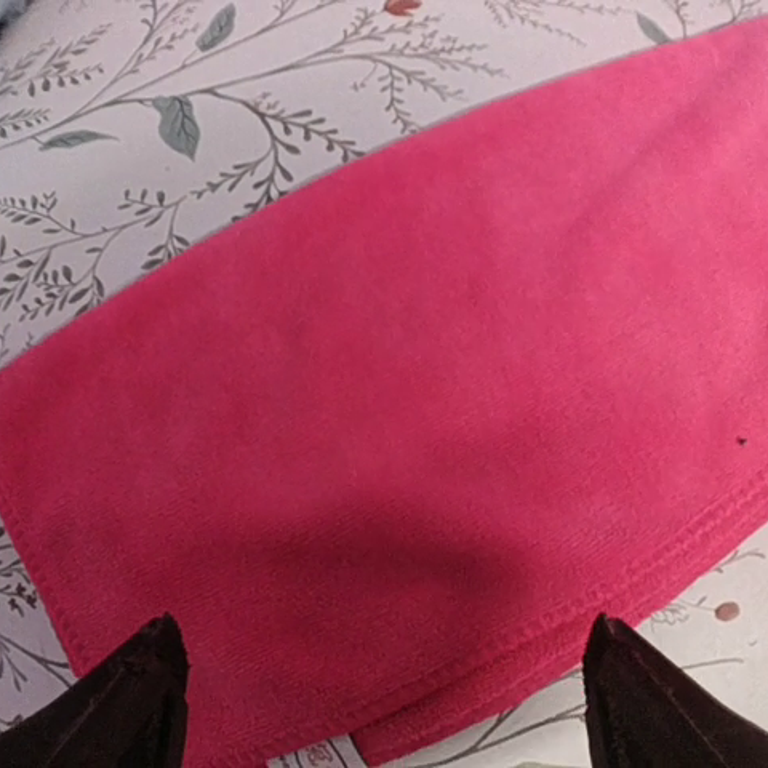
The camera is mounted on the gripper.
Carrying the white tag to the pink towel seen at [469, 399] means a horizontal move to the right in the frame.
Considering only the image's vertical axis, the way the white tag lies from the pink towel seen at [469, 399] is down.
